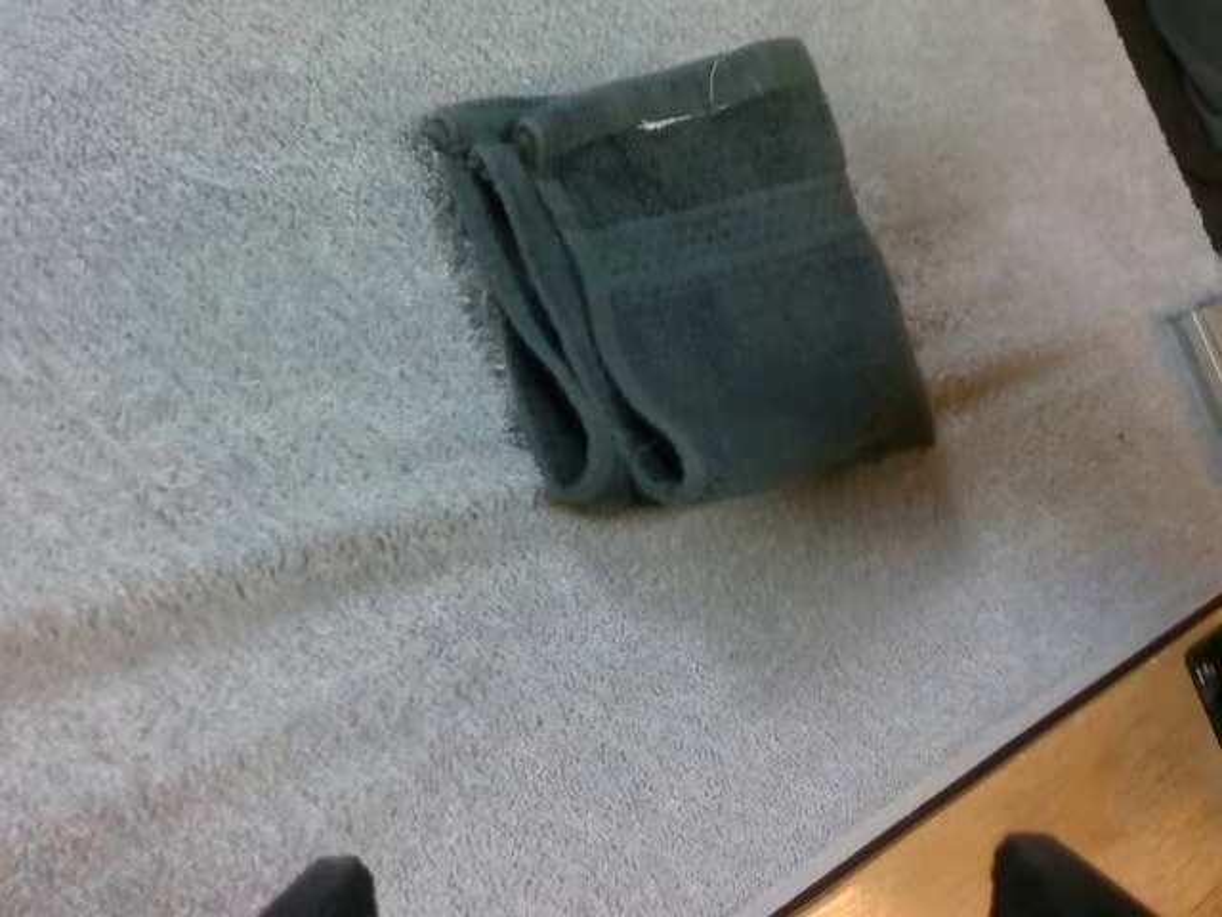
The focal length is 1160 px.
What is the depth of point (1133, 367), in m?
0.53
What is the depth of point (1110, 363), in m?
0.52
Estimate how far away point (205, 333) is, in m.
0.30
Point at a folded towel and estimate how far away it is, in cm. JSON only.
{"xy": [709, 289], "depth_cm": 38.2}
